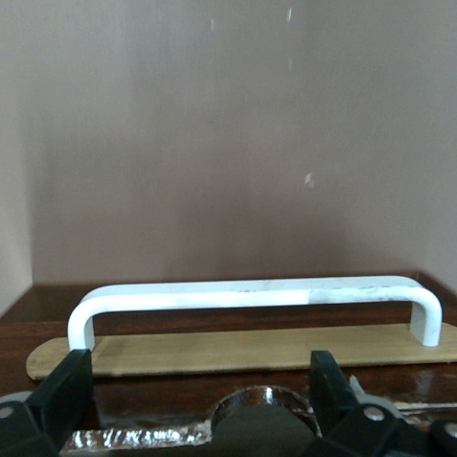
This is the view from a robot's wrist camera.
need to line up on the white handle at (251, 296), how much each way
Measure in centimeters. Number only. Use signs: + is right and up.
(2.2, 3.6)

If I'm looking through this camera, how far away is the white handle at (251, 296) (centimeters)? Number only.
15.6

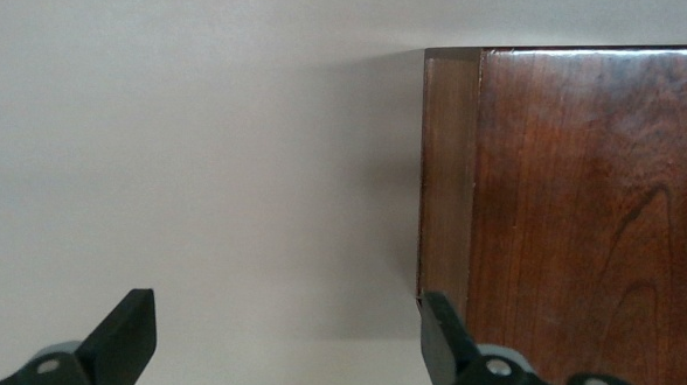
If I'm looking through this camera, how far away is the box at (570, 197) (centimeters)? Number only.
38.0

